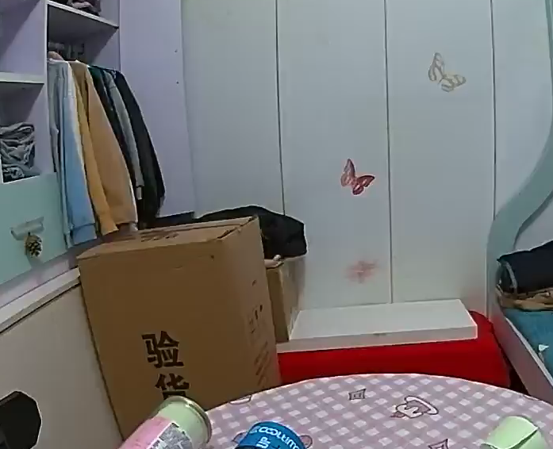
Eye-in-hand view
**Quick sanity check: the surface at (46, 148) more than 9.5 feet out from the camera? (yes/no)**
No.

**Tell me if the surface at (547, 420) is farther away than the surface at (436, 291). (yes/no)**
No.

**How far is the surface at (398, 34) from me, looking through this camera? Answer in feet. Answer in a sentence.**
The surface at (398, 34) sits 5.5 feet from the camera.

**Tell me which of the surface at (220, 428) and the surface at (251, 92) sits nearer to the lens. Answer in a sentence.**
Depth-wise, of the surface at (220, 428) and the surface at (251, 92), the nearer is the surface at (220, 428).

